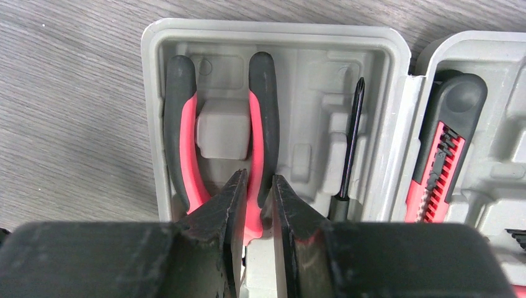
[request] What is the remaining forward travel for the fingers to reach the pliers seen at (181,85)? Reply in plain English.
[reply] About 0.021 meters, forward only.
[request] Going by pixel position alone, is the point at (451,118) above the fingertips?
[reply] Yes.
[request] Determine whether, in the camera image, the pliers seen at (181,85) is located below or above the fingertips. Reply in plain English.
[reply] In the camera image, the pliers seen at (181,85) is above the fingertips.
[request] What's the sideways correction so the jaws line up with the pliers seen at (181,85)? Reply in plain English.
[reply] 0.036 meters left, roughly.
